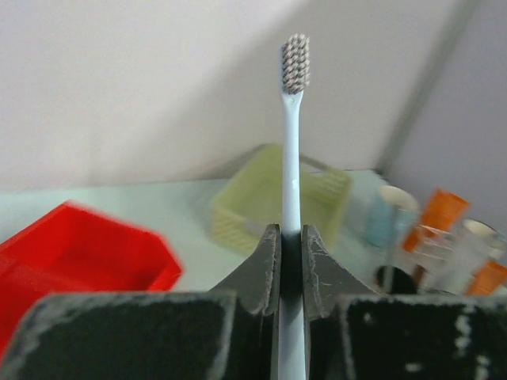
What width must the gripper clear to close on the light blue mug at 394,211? 8.5 centimetres or so.
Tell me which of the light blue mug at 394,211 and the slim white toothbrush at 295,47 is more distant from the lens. The light blue mug is deeper.
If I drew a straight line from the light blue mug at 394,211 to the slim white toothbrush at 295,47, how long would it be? roughly 55.8 centimetres
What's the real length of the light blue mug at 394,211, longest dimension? Roughly 12.6 centimetres.
